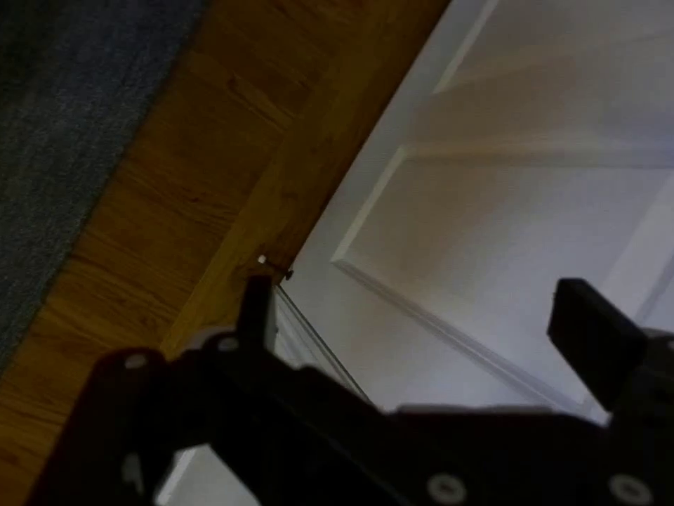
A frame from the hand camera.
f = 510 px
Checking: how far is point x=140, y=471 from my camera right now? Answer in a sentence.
Relative to the camera, point x=140, y=471 sits at a depth of 8.5 centimetres.
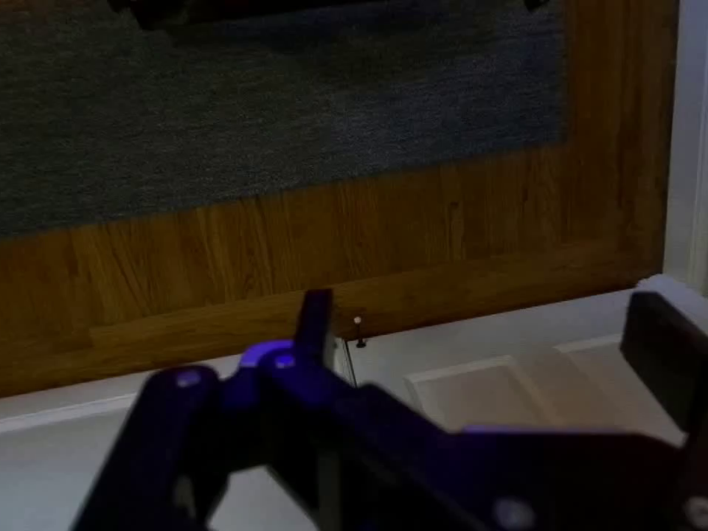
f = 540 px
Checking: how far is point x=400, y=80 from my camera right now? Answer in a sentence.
Relative to the camera, point x=400, y=80 sits at a depth of 120.7 centimetres.
